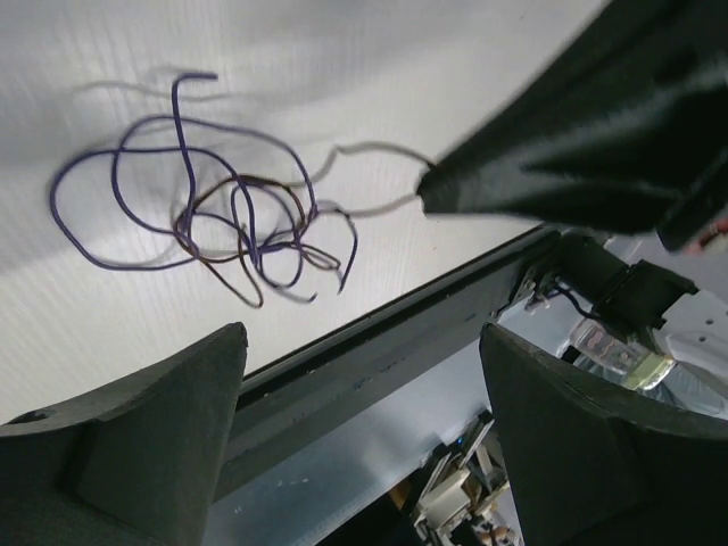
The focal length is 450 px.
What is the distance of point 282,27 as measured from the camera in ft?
0.550

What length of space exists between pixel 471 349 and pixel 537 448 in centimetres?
49.1

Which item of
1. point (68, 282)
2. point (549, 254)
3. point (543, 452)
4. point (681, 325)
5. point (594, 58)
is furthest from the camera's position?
point (549, 254)

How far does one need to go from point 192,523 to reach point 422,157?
223 mm

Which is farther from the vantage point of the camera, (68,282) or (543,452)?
(68,282)

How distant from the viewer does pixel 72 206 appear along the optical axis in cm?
16.3

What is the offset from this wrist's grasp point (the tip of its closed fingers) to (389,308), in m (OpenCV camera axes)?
(0.020, 0.007, 0.224)

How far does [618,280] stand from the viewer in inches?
19.30

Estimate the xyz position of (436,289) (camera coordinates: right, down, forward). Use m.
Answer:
(0.063, 0.009, 0.407)

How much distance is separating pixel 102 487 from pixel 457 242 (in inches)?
12.92

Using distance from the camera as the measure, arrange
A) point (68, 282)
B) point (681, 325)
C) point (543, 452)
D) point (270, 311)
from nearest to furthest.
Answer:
point (543, 452) < point (68, 282) < point (270, 311) < point (681, 325)

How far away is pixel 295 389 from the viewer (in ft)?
1.172

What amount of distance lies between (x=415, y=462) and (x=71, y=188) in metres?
0.800

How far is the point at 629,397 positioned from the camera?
83 millimetres

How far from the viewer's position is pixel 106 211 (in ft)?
0.564

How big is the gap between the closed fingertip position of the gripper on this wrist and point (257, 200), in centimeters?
9.9

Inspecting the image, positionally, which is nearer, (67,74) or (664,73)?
(664,73)

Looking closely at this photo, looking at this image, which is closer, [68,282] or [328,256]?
[68,282]

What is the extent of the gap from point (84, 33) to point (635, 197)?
18.2 centimetres

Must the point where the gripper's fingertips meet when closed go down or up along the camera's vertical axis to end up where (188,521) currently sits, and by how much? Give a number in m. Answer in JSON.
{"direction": "down", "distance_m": 0.038}

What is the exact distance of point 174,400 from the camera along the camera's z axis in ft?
0.308

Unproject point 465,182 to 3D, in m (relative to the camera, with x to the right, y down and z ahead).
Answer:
(0.032, -0.032, 0.146)

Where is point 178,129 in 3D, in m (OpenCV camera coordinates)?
(-0.072, -0.057, 0.168)

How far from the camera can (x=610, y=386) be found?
9.0cm

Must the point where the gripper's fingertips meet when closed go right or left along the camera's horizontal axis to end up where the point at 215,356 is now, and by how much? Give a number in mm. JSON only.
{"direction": "left", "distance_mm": 39}

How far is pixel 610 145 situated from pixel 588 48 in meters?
0.028

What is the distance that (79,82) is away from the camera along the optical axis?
140 millimetres
